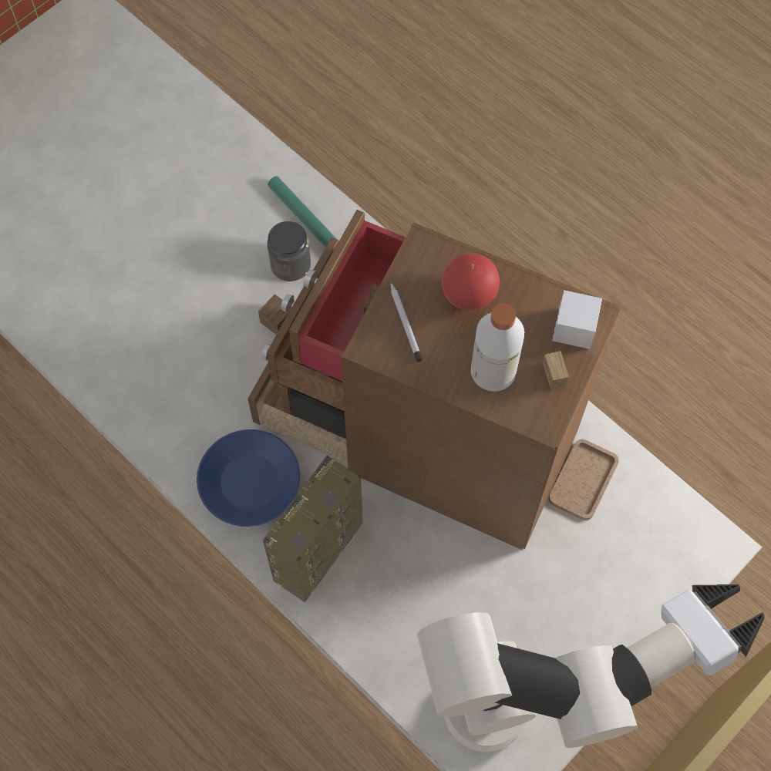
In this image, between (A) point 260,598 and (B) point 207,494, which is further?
(A) point 260,598

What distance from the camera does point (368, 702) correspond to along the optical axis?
9.011 ft

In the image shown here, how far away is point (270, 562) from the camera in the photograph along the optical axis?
77.92 inches

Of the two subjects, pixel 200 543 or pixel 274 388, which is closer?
pixel 274 388

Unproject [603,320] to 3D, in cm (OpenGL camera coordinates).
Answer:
(29.2, 8.7, -178.1)

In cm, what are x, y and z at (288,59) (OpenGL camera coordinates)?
(-24.9, 83.7, -342.0)

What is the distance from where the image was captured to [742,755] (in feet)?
8.87

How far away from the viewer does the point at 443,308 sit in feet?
5.87

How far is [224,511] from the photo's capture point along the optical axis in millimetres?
2111

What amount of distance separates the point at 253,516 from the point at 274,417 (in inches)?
6.34

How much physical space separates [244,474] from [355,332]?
18.53 inches

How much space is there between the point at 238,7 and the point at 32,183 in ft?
4.27

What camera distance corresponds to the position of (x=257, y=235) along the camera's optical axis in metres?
2.34

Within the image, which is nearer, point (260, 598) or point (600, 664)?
point (600, 664)

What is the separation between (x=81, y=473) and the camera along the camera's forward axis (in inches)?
116.25

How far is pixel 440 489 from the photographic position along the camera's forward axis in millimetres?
2027

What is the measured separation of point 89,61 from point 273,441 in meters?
0.86

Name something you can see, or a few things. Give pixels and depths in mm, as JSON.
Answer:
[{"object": "jar", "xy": [288, 251], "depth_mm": 2213}, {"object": "box", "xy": [314, 528], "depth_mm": 1895}]
